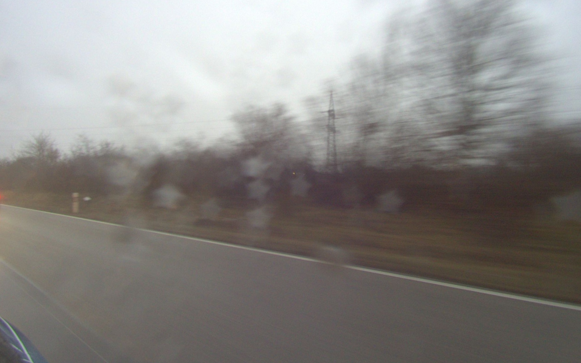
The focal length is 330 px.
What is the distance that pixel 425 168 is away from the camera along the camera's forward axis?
9367 millimetres

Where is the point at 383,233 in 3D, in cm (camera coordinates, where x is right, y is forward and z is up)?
(245, 874, -135)

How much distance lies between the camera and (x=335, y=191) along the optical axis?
11.4 meters

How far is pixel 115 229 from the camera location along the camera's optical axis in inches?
418

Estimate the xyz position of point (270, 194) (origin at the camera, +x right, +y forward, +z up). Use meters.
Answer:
(-0.82, 13.19, -0.51)

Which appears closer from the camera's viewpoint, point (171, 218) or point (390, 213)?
point (390, 213)

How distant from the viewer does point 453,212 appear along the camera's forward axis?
8532 millimetres

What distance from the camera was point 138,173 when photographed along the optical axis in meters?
20.7

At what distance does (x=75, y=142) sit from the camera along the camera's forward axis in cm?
2783

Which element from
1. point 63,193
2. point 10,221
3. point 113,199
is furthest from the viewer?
point 63,193

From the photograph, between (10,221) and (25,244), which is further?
(10,221)

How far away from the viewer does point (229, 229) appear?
37.6 ft

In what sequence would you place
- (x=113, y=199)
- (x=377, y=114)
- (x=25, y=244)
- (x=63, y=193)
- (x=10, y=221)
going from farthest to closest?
(x=63, y=193)
(x=113, y=199)
(x=10, y=221)
(x=377, y=114)
(x=25, y=244)

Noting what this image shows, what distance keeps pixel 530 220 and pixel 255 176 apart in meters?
8.99

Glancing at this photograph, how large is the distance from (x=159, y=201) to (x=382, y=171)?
12.3 m

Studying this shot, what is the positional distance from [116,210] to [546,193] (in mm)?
19314

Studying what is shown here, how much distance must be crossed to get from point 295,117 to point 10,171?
50434mm

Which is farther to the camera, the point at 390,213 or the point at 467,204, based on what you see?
the point at 390,213

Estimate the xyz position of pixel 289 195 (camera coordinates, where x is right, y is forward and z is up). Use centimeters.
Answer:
(-4, 1239, -50)

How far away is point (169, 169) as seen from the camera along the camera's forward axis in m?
19.2

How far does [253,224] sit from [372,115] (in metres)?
6.43

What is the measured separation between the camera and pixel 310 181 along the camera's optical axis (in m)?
11.8

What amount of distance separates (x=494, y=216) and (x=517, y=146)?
82.9 inches
